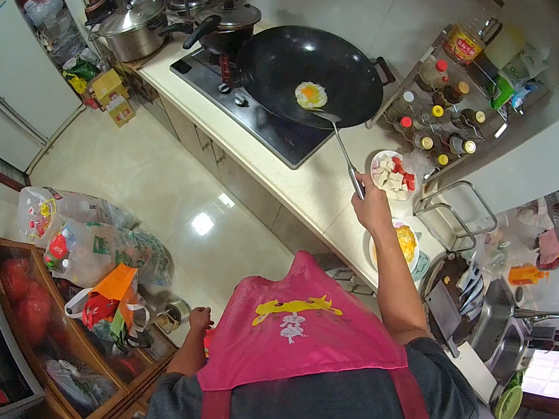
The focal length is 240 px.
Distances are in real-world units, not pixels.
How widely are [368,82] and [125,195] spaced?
1.613 m

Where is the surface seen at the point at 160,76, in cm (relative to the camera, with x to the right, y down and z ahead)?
(-50.4, -56.8, 82.7)

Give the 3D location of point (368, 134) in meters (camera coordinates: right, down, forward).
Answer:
(0.337, -0.286, 0.850)

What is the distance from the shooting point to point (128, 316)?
0.744 metres

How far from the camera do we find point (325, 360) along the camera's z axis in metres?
0.220

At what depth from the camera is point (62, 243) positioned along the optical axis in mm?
667

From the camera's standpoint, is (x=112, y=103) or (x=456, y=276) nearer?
(x=456, y=276)

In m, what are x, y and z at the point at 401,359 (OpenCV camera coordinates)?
(0.140, 0.170, 0.212)

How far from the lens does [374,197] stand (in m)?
0.461

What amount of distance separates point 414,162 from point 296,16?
80.3cm

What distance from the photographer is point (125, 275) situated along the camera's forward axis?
2.904ft

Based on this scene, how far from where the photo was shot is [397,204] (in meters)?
0.756

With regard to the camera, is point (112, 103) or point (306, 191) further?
point (112, 103)

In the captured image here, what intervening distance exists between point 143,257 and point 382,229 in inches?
44.54

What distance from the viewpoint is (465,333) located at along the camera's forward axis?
0.629 meters

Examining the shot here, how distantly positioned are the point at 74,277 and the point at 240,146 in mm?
852

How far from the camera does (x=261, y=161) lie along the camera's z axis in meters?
0.755

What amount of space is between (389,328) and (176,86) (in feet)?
3.443

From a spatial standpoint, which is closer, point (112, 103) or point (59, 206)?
point (59, 206)

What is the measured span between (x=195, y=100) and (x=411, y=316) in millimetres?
938

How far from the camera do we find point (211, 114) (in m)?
0.795
